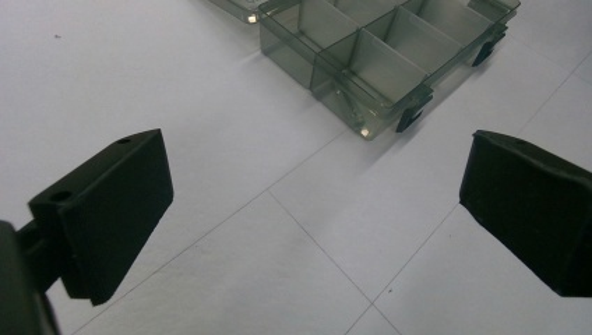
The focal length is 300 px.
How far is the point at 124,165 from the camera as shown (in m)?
0.07

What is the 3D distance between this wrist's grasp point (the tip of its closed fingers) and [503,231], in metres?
0.06

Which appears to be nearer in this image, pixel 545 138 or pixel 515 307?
pixel 515 307

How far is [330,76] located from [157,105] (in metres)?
0.13

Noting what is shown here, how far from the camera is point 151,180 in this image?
0.08 m

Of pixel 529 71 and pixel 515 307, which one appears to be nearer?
pixel 515 307

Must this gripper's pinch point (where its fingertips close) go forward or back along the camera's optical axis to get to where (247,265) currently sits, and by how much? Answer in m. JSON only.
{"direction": "forward", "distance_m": 0.067}

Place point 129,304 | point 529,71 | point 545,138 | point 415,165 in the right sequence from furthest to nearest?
point 529,71 → point 545,138 → point 415,165 → point 129,304

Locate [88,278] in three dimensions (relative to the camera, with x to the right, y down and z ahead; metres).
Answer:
(-0.043, 0.023, 0.062)

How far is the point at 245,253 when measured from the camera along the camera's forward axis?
0.585ft

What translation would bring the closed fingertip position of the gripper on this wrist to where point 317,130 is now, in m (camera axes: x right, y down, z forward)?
(0.011, -0.023, 0.120)

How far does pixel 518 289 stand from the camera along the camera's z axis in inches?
7.25

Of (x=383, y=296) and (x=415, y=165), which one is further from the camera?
(x=415, y=165)

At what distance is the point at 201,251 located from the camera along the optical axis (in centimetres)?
17.6

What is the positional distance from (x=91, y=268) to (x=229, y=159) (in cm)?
14.9

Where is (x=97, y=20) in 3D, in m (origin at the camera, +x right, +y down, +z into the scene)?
(-0.174, -0.129, 0.263)

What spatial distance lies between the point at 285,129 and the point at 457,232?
0.450ft

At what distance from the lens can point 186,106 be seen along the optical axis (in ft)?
0.74

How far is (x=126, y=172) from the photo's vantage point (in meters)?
0.07

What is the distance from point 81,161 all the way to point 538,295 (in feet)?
0.98

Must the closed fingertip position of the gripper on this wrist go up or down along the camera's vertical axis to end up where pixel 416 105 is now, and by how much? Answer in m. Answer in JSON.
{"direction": "up", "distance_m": 0.039}

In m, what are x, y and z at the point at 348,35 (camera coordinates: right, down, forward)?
(0.038, -0.097, 0.222)

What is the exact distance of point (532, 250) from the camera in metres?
0.07

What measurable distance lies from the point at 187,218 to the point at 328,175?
96 mm

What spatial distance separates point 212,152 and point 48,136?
0.11m

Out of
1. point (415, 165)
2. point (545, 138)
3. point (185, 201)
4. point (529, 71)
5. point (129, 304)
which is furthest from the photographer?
point (529, 71)

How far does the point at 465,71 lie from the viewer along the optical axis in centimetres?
27.7
